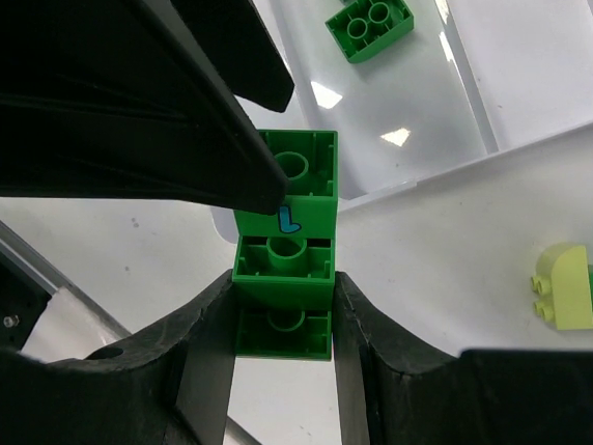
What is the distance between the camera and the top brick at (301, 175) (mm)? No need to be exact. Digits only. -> 129
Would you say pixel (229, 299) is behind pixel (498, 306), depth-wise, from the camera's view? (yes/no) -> No.
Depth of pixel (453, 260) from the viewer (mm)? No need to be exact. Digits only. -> 275
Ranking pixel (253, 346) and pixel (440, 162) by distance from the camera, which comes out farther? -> pixel (440, 162)
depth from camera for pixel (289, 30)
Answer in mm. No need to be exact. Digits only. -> 300
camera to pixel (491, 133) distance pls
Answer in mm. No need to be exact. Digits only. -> 263
